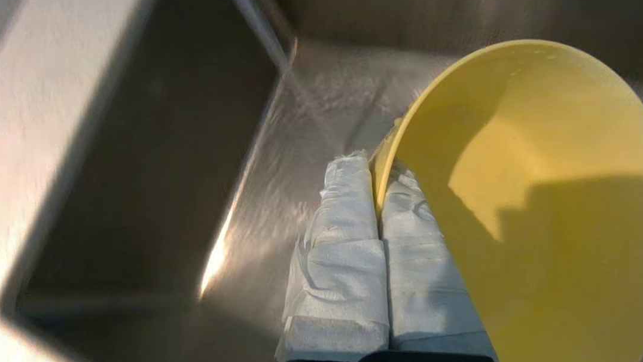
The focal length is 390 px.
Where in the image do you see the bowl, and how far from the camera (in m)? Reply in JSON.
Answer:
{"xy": [554, 210], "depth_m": 0.191}

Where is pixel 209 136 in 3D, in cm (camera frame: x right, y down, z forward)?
(-13.4, -5.3, 46.7)

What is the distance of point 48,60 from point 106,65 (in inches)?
2.41

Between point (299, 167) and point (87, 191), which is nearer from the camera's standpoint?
point (87, 191)

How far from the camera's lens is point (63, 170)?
323 mm

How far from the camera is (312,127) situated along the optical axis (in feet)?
1.714

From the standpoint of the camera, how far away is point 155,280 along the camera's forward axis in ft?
1.436

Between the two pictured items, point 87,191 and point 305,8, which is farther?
point 305,8

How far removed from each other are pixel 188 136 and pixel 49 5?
0.171 m

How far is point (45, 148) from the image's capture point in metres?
0.326

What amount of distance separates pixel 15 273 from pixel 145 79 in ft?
0.643

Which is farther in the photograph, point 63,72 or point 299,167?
point 299,167

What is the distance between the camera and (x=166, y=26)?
38.1 centimetres

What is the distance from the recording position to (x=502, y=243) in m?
0.189

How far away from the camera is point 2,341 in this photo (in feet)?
0.930

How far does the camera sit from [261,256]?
494mm

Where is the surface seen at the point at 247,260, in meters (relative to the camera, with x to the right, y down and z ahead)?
(-0.095, 0.103, 0.497)

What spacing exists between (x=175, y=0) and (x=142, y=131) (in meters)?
0.132
